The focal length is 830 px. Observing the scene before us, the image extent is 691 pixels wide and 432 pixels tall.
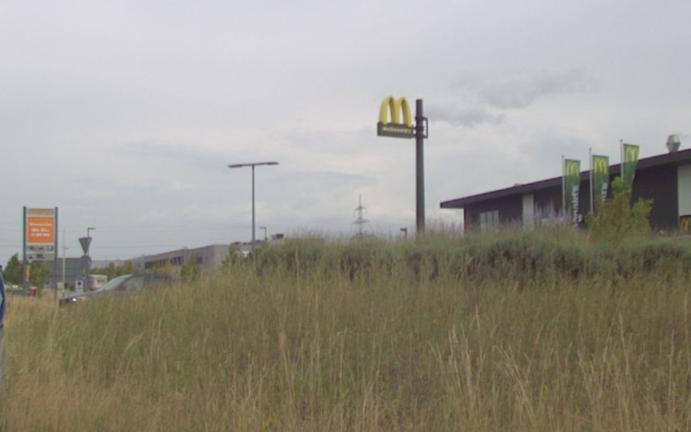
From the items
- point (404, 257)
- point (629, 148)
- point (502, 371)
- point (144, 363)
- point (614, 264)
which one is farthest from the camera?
point (629, 148)

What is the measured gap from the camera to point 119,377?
9.09 meters

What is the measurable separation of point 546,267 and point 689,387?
190 inches

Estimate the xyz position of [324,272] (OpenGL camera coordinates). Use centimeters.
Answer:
(-34, -87, -1304)

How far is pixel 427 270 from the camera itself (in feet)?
37.5

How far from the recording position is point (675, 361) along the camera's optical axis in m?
7.69

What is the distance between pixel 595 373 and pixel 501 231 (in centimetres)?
720

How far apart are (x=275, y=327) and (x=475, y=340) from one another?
259 centimetres

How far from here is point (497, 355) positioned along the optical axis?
8008 millimetres

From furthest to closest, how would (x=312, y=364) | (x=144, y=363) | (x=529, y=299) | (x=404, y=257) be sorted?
(x=404, y=257)
(x=529, y=299)
(x=144, y=363)
(x=312, y=364)

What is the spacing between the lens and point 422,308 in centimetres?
1084

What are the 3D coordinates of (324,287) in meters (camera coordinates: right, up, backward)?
(-0.32, -1.03, -12.09)

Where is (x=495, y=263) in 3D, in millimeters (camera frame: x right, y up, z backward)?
(2147, -678, -12044)

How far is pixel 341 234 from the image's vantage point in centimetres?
1467

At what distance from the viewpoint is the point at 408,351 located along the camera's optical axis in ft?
28.5

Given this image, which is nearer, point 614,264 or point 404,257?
point 614,264

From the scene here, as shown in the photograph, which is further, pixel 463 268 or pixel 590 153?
pixel 590 153

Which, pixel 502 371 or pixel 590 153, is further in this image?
pixel 590 153

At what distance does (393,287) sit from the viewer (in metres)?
11.5

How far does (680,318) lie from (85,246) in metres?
31.2

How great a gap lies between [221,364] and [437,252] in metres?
5.17

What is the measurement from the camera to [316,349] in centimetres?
879

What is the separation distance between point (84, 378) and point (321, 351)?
265cm
